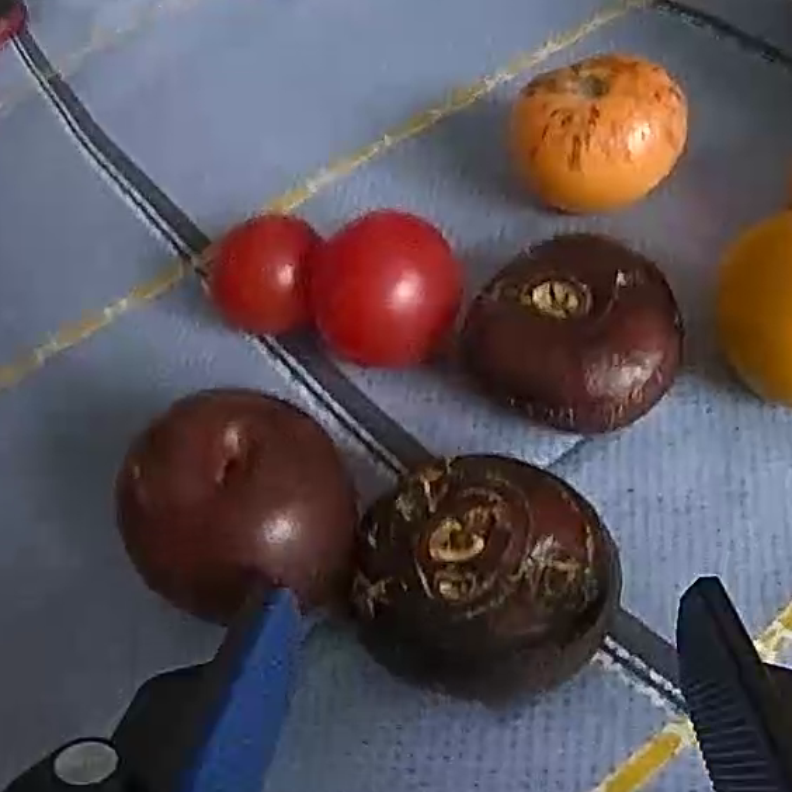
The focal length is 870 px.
Prompt: A mislabeled point sits on the round dark brown fruit @ x=232, y=489 although it was supposed to mark the dark purple scarred round fruit @ x=482, y=565. Is the mistake an offset to the right or left?
Response: Left.

Prompt: Swinging the camera left or right would put the round dark brown fruit @ x=232, y=489 farther from the centre of view. Which is it?
Response: Right.

